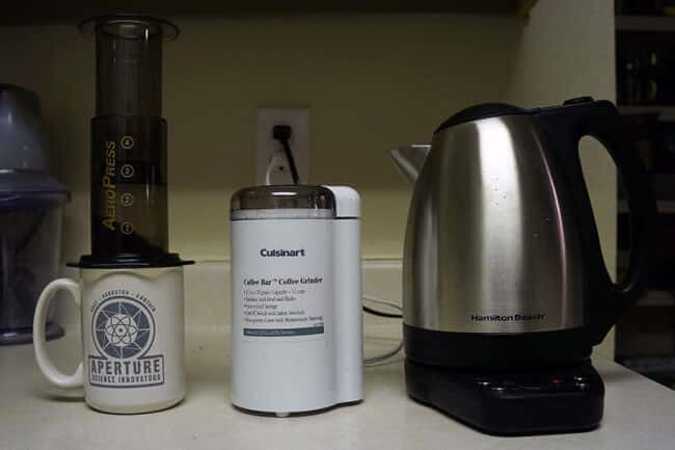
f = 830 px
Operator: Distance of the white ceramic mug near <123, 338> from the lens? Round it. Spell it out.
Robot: Sixty-five centimetres.
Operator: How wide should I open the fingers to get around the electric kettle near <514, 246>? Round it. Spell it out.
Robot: Nineteen centimetres.
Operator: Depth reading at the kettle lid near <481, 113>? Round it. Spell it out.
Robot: Sixty-seven centimetres.
